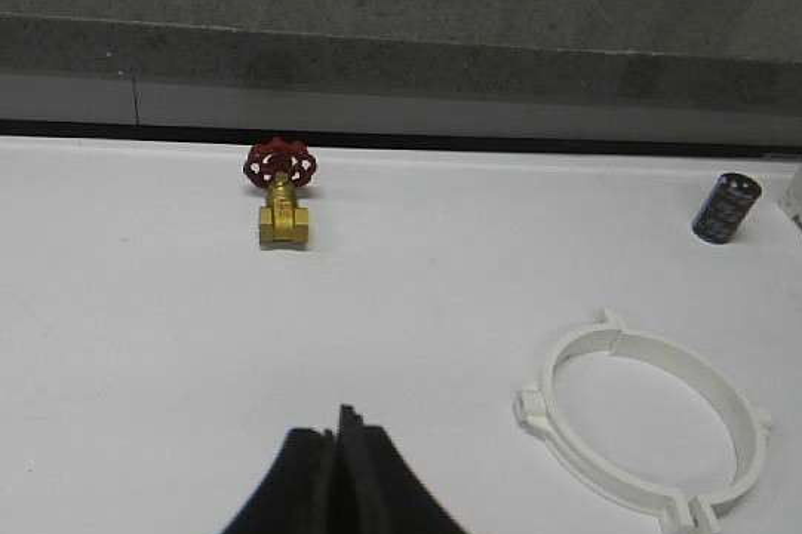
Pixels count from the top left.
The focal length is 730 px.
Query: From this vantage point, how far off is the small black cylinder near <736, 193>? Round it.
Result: 52 cm from the camera.
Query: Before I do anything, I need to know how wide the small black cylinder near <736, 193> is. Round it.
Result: Close to 3 cm.
